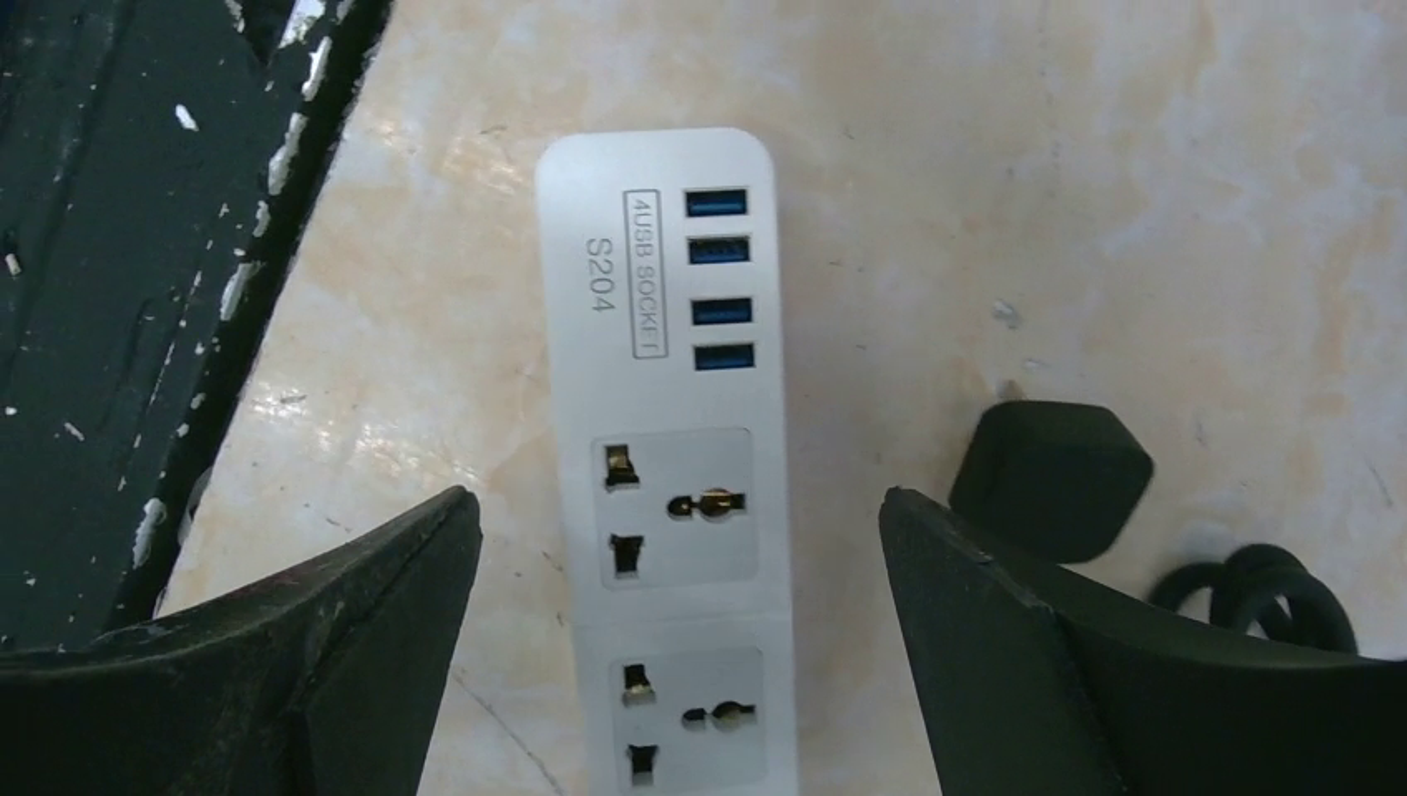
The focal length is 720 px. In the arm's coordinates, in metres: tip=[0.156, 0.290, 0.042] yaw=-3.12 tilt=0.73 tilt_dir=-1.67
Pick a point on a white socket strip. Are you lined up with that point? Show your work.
White socket strip: pixel (657, 199)
Where the gripper would land, going straight down: (683, 496)
Error right in the picture ≈ -0.005 m
Error up in the picture ≈ 0.061 m
Picture right, in the arm's axes = (cos(yaw), sin(yaw)) = (cos(-3.12), sin(-3.12)) = (-1.000, -0.022)
Picture up, in the arm's axes = (-sin(yaw), cos(yaw)) = (0.022, -1.000)
Move = error right × picture right + error up × picture up = -0.005 × (-1.000, -0.022) + 0.061 × (0.022, -1.000) = (0.006, -0.061) m
New position = tip + move = (0.156, 0.290) + (0.006, -0.061) = (0.162, 0.229) m
Length of the move = √(0.006² + (-0.061)²) = 0.061 m
Lined up (within 0.02 m)? 0.061 ≥ 0.02, so no
